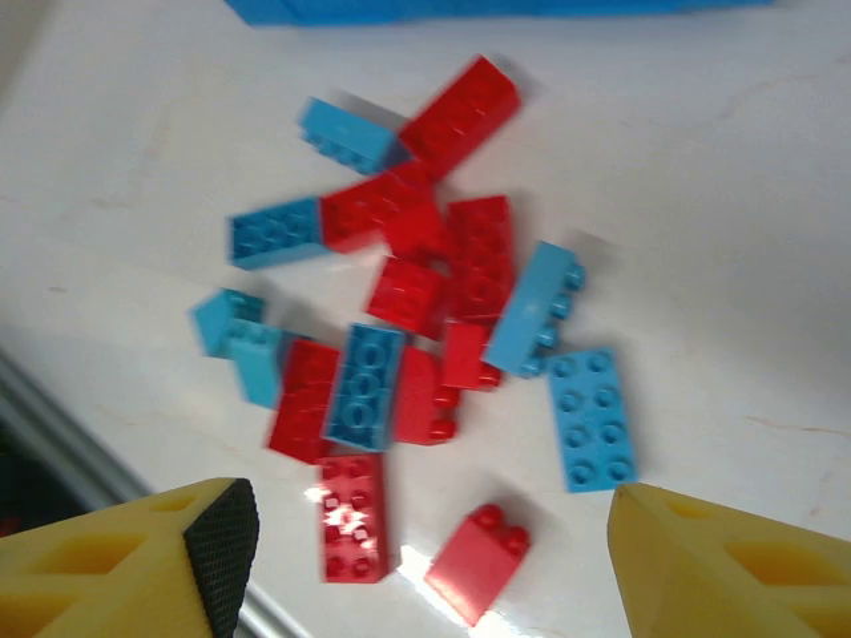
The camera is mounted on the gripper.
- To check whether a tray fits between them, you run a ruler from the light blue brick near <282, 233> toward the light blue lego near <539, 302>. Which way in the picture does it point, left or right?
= right
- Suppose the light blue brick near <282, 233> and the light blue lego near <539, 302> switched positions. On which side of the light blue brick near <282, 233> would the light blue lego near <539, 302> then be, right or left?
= left
